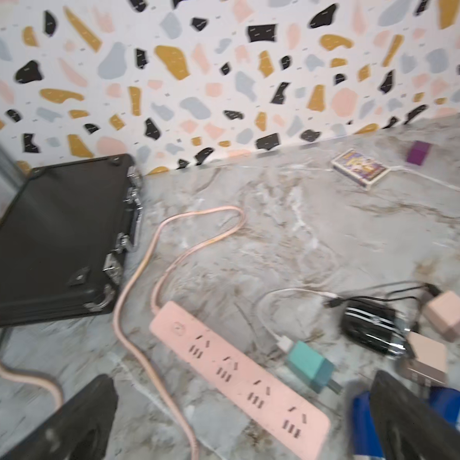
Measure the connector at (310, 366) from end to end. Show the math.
Real size ~ 7.7 cm
Opposite edges: (290, 349), (340, 391)
Size in the image = sqrt((340 - 290)**2 + (391 - 349)**2) = 65 px
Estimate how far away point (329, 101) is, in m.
0.540
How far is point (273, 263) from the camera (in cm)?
39.8
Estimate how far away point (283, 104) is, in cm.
52.7
